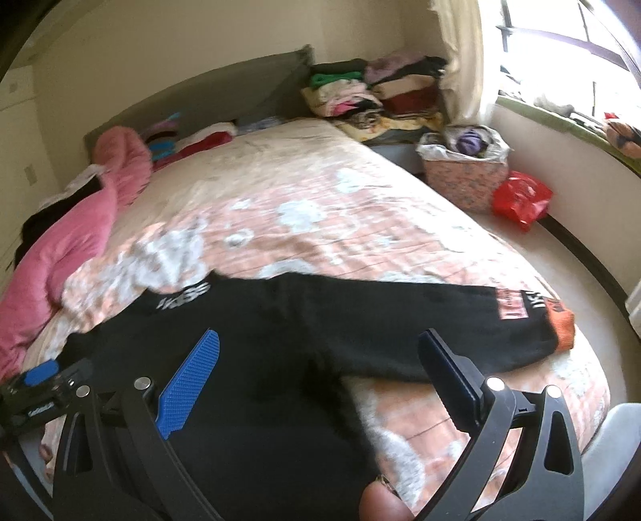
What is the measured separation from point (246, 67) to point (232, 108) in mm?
384

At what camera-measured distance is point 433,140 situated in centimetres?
124.8

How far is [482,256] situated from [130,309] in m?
0.574

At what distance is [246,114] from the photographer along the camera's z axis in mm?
1578

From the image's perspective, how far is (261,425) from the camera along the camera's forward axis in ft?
0.622

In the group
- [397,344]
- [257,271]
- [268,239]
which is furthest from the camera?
[268,239]

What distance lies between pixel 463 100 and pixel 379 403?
5.383ft

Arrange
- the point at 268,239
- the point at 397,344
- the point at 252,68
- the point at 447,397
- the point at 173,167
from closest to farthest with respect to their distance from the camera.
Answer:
1. the point at 447,397
2. the point at 397,344
3. the point at 268,239
4. the point at 173,167
5. the point at 252,68

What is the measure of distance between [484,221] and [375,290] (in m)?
1.183

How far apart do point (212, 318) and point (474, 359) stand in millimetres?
317

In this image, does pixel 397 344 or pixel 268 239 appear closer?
pixel 397 344

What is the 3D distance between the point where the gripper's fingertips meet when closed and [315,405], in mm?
115

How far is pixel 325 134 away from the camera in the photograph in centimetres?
104.0

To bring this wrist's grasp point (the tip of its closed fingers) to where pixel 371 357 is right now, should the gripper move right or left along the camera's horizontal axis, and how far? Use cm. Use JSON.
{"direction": "right", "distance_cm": 5.0}

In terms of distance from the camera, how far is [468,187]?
1.126 metres

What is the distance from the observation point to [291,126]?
1.365m

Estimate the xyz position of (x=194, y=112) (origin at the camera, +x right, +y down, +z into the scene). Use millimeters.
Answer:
(-940, -1141, 1435)

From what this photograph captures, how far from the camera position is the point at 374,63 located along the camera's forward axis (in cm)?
126.0

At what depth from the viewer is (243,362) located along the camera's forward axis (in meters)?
0.247

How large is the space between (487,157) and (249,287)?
1330 mm

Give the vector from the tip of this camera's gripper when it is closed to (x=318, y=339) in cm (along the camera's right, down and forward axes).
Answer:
(-0.1, 4.4, 12.2)

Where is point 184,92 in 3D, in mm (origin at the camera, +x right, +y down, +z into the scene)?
(-1043, -1327, 1358)

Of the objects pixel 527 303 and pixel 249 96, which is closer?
pixel 527 303

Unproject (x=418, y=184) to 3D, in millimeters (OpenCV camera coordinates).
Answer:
(243, -191, 541)

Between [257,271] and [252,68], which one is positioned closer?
[257,271]

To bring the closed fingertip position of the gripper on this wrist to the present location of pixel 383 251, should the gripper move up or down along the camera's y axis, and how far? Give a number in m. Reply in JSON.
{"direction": "up", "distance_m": 0.054}

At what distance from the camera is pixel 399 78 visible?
1.253 meters
